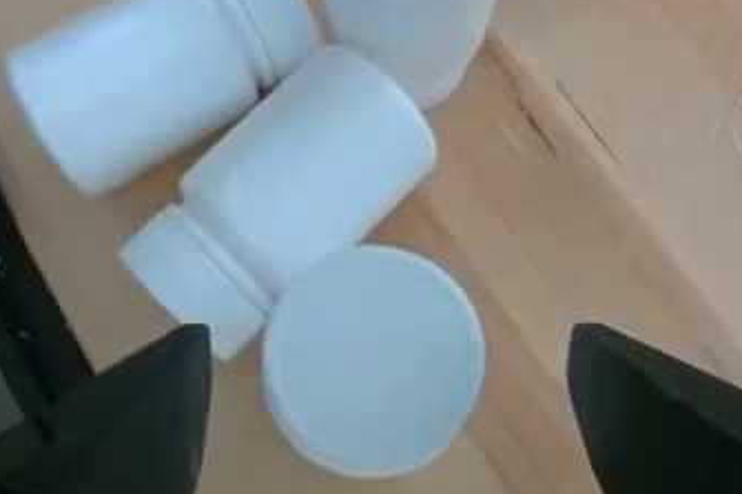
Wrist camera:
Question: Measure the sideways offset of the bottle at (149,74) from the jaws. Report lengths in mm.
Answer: Left by 54 mm

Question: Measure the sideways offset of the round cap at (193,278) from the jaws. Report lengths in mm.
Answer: Left by 41 mm

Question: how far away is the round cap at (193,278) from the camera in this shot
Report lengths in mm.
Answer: 153 mm

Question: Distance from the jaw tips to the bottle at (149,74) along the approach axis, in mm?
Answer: 72 mm

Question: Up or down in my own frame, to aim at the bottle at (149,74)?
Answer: Up

